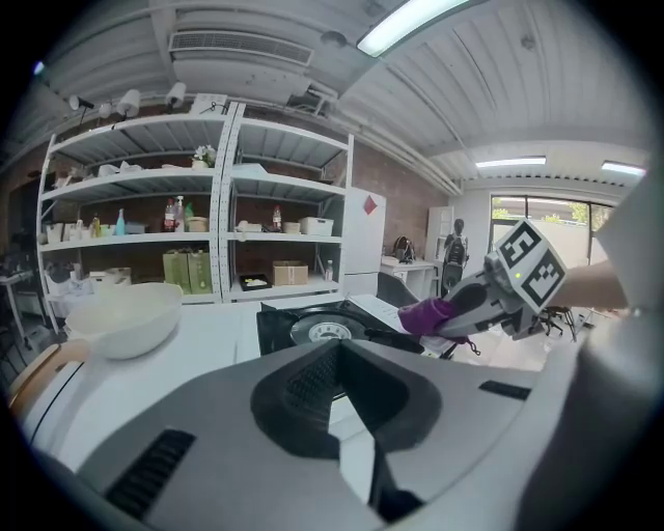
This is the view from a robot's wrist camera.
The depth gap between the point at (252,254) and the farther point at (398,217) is 1.12 meters.
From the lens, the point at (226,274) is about 0.96 meters away.
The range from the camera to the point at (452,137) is 1.84 meters.
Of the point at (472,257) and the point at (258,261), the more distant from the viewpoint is the point at (472,257).
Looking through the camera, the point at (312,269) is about 1.97 meters away.
